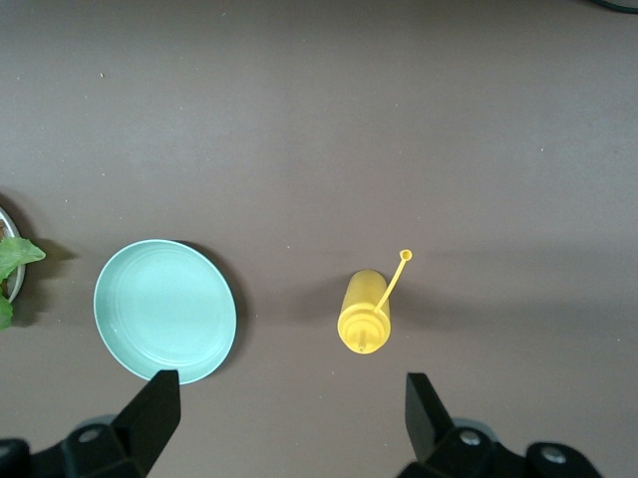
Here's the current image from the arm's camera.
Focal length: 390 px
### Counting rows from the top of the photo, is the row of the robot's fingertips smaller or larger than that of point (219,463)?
Smaller.

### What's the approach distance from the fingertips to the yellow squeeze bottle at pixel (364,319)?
17.4cm.

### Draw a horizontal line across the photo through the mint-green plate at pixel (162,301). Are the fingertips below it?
Yes.

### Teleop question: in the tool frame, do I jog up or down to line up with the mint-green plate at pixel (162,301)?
Down.

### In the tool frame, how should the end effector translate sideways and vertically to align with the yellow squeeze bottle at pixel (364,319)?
Right: 5.0cm / down: 3.0cm.

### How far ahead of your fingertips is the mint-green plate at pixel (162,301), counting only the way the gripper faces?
35.4cm.

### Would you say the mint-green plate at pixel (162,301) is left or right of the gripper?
Left.

